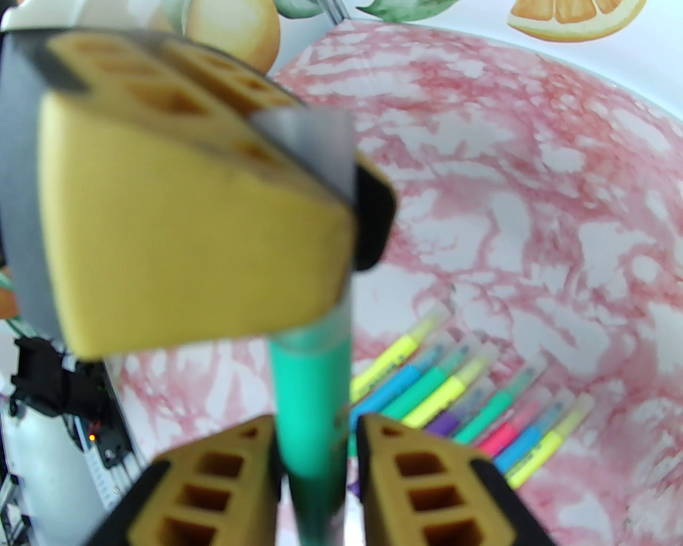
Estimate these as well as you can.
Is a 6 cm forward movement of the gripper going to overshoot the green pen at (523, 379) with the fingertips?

nope

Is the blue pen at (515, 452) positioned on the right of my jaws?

yep

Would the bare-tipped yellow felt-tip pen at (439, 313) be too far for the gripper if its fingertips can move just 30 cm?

nope

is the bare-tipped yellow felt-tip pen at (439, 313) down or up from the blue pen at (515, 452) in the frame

up

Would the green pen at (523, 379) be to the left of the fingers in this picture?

nope

